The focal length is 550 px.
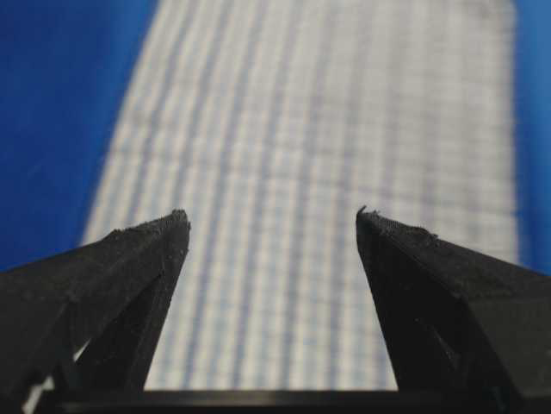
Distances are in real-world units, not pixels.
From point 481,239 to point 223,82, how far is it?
0.203 meters

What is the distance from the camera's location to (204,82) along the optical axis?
0.392 m

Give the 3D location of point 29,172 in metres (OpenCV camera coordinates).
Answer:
(-0.154, -0.020, 0.356)

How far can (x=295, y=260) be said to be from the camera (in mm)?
325

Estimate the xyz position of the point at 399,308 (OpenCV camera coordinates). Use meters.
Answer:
(0.033, 0.026, 0.136)

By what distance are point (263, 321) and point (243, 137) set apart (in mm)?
127

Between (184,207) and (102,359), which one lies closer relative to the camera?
(102,359)

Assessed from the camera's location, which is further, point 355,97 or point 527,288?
point 355,97

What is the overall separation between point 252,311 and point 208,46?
0.207m

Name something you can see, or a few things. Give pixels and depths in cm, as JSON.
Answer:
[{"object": "towel", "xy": [318, 129], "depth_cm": 37.0}]

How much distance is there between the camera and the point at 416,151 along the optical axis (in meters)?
0.360

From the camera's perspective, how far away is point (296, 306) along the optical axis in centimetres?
31.2

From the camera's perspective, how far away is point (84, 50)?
0.404 metres

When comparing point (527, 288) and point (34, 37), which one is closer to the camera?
point (527, 288)

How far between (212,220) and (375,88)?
151 millimetres

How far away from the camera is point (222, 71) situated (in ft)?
1.303

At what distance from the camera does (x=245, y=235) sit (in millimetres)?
334

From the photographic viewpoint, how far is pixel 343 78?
15.43 inches
